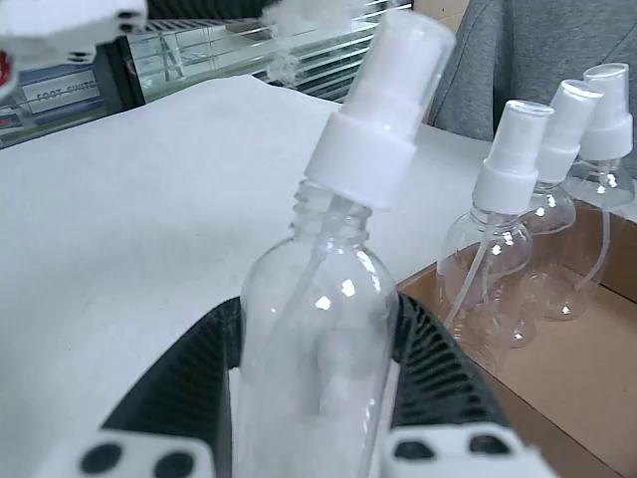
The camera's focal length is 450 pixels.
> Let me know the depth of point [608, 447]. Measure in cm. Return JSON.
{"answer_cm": 22}
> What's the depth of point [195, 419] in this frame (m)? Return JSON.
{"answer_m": 0.08}
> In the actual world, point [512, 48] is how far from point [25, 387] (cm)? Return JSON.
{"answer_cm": 49}
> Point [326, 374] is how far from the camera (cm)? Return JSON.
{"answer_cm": 12}
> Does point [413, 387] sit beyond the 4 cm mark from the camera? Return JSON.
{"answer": true}
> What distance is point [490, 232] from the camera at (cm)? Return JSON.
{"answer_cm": 19}
